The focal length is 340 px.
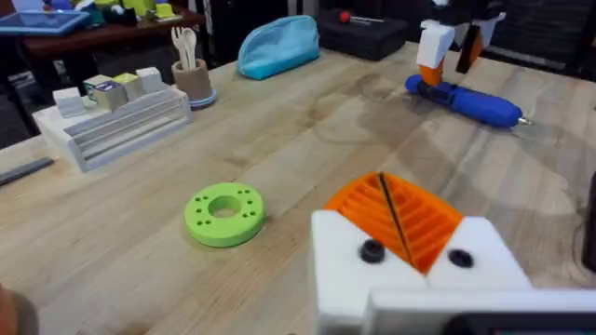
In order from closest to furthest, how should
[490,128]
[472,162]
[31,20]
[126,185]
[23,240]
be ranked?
[23,240], [126,185], [472,162], [490,128], [31,20]

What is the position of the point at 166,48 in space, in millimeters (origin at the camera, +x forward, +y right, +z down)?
(3054, -1163, -1100)

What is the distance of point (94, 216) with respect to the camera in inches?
15.57

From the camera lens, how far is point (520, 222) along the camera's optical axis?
0.40 metres

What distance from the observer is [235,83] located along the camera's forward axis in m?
0.69

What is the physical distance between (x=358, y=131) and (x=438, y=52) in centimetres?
16.6

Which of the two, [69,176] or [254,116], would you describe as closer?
[69,176]

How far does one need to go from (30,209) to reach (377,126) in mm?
497

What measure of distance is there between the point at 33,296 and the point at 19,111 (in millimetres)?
2467

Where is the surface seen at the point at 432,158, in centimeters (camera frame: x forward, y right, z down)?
(49.8, 20.1, -1.8)

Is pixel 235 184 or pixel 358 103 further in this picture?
pixel 358 103

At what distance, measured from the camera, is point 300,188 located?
0.44 meters

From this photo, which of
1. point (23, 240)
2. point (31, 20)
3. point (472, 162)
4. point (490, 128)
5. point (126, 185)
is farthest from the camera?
point (31, 20)

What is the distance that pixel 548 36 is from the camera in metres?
1.42

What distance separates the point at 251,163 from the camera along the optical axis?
48.2 cm

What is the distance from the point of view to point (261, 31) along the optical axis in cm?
68.1

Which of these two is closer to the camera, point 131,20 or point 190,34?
point 190,34

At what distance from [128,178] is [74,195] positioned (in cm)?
6.4

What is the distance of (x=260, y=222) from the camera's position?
377 millimetres

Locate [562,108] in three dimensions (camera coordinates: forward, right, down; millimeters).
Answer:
(633, 500, -117)

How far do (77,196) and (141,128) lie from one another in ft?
0.46

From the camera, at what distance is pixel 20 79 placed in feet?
7.80

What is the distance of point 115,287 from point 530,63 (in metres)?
1.79
